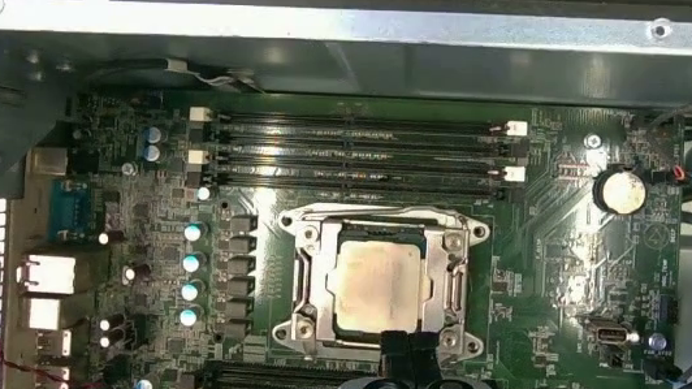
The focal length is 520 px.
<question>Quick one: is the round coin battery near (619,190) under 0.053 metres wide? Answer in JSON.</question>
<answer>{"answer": true}</answer>
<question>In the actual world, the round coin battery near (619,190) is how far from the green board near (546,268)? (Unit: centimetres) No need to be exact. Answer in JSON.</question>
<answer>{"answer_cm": 5}</answer>
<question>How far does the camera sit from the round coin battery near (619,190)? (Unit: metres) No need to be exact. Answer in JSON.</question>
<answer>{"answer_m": 0.24}</answer>
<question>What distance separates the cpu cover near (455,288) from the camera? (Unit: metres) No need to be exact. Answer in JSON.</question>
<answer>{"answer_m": 0.24}</answer>
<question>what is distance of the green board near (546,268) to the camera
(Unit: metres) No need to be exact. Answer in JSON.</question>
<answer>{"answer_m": 0.25}</answer>
